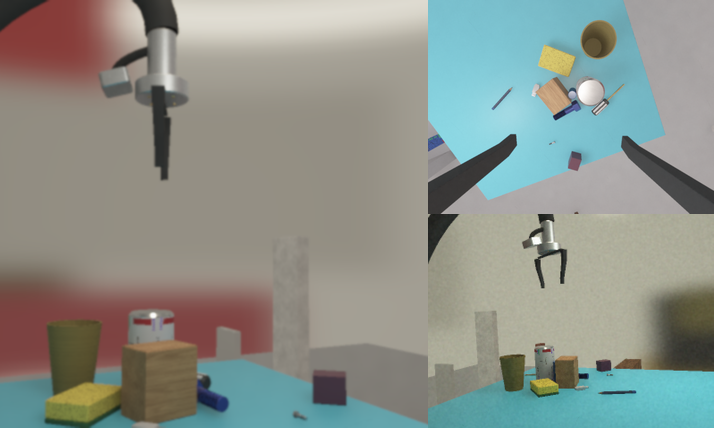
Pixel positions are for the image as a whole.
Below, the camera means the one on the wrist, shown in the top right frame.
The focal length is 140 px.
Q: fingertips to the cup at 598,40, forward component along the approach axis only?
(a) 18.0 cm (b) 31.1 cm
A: (b)
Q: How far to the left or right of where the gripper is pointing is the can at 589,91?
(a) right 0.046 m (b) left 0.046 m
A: (a)
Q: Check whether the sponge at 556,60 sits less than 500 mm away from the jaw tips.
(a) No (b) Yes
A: (b)
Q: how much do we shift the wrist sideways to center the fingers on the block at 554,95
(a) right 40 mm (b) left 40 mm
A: (b)
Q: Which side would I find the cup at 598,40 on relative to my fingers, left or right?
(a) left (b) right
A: (b)
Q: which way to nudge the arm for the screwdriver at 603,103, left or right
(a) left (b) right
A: (b)
